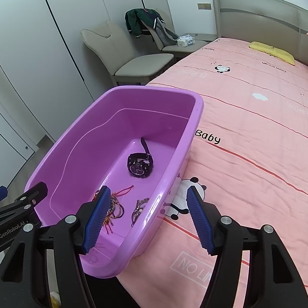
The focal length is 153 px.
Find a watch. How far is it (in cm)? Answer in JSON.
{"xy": [140, 165], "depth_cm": 37.7}
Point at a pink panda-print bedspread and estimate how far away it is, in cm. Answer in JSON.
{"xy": [260, 159], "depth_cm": 35.1}
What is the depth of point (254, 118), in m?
0.446
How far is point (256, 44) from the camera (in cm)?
88.0
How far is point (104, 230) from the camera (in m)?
0.338
